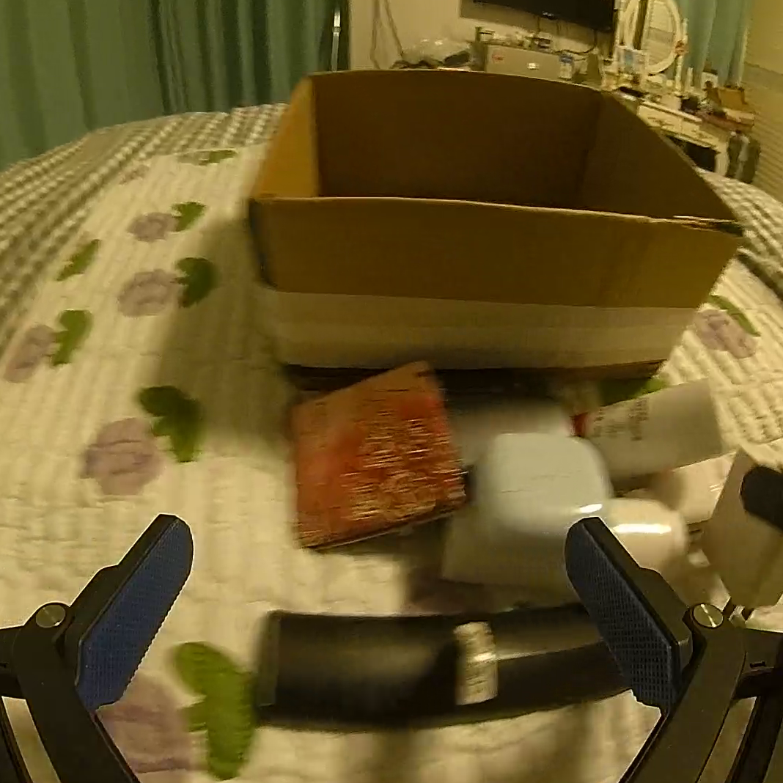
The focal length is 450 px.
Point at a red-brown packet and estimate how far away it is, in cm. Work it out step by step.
Position in the image: (374, 454)
Opposite edges: (295, 475), (452, 435)
Size in the image = sqrt((452 - 295)**2 + (475 - 435)**2) = 162 px
Real size ~ 6.6 cm
Depth = focal length * real size / size in the image = 450 * 6.6 / 162 = 18.3 cm
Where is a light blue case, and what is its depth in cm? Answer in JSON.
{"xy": [534, 484], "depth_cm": 14.3}
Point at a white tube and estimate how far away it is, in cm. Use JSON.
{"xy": [660, 432], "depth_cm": 16.0}
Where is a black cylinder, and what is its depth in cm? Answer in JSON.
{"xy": [396, 666], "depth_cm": 12.3}
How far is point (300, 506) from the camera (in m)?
0.17
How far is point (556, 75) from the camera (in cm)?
145.9
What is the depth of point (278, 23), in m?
1.54
